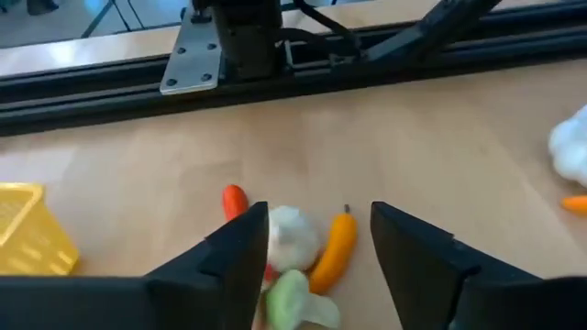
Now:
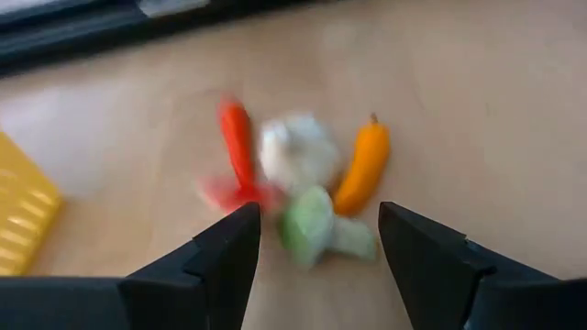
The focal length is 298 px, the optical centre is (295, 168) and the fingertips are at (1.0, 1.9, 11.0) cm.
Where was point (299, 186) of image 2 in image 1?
[283, 267]
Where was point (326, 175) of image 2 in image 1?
[305, 259]
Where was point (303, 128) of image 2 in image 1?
[290, 221]
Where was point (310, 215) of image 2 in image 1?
[292, 295]
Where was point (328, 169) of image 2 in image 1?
[307, 253]
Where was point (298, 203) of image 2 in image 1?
[279, 285]
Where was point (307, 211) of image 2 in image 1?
[287, 292]
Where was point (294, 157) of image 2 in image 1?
[282, 245]
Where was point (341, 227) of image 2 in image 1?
[315, 303]
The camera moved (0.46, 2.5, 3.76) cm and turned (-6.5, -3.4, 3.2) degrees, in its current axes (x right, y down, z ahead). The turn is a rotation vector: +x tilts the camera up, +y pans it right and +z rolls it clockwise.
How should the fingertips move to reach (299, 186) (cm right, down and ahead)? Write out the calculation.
Match in image 1: (283, 267)
Lens distortion: small
With the camera's turn undone = (283, 267) rotated by (6.5, 3.4, -3.2) degrees = (305, 231)
Parallax in y = 231 - 186 = 45 px
Pixels from centre = 231 - 168 = 63 px
Depth = (focal length * move down - pixels from centre * move ahead) / parallax = (298 * 2.5 - 63 * 3.76) / 45 = (745 - 236.88) / 45 = 508.12 / 45 = 11.3 cm
Right of the camera = (x - centre x) * depth / focal length = (299 - 295) * 11.3 / 298 = 0.2 cm
Down from the camera = (y - centre y) * depth / focal length = (186 - 168) * 11.3 / 298 = 0.7 cm
From the fingertips = (right, down, depth) - fingertips = (0.2, 0.7, 11.3) - (1.0, 1.9, 11.0) = (-0.8, -1.2, 0.3) cm
If I closed now, would that point be between the fingertips? maybe
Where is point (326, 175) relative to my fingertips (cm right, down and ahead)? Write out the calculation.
Match in image 1: (305, 259)
Lens distortion: small
With the camera's turn undone = (305, 259) rotated by (6.5, 3.4, -3.2) degrees = (326, 222)
Parallax in y = 222 - 175 = 47 px
Pixels from centre = 222 - 168 = 54 px
Depth = (focal length * move down - pixels from centre * move ahead) / parallax = (298 * 2.5 - 54 * 3.76) / 47 = (745 - 203.04) / 47 = 541.96 / 47 = 11.5 cm
Right of the camera = (x - centre x) * depth / focal length = (326 - 295) * 11.5 / 298 = 1.2 cm
Down from the camera = (y - centre y) * depth / focal length = (175 - 168) * 11.5 / 298 = 0.3 cm
From the fingertips = (right, down, depth) - fingertips = (1.2, 0.3, 11.5) - (1.0, 1.9, 11.0) = (0.2, -1.6, 0.5) cm
If I closed now, would that point be between the fingertips? maybe
